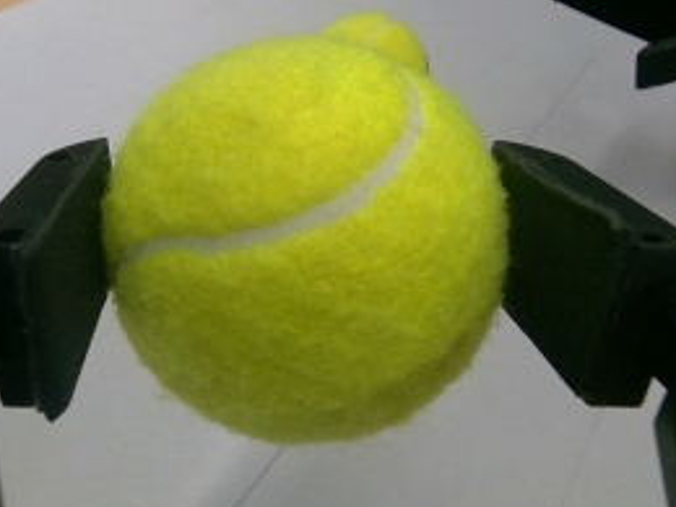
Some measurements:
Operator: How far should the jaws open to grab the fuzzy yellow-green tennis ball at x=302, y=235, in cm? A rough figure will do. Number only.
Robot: 6
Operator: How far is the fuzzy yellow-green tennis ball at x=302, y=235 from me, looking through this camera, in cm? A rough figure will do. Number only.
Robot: 8
